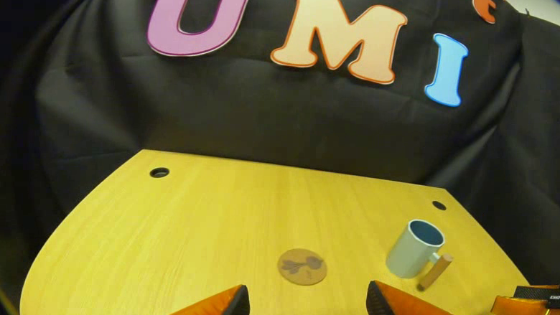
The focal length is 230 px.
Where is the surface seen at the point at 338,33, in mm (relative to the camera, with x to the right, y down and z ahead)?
(139, -393, 531)

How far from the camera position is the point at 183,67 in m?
0.566

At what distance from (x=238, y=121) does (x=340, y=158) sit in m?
0.328

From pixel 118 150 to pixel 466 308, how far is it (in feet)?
3.317

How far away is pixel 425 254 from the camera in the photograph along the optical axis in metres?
0.283

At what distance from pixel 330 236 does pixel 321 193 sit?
0.173 meters

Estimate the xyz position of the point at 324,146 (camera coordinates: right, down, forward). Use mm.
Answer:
(130, -41, 676)

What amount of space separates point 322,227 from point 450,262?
10.19 inches

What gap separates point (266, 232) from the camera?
39.8 centimetres

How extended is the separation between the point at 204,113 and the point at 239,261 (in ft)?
1.569

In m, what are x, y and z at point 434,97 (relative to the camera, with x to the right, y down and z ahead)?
(0.460, -0.235, 0.578)

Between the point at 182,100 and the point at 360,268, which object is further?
the point at 182,100

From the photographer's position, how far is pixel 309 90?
0.606 m

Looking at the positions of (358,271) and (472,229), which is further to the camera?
(472,229)

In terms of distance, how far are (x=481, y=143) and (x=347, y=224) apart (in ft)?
2.207

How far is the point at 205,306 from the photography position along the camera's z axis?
0.313 feet

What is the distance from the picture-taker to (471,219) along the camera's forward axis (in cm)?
52.3

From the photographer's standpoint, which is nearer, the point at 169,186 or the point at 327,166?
the point at 169,186

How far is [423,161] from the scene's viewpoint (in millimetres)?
674

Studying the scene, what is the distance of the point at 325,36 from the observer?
0.536 metres

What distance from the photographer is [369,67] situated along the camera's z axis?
22.54 inches
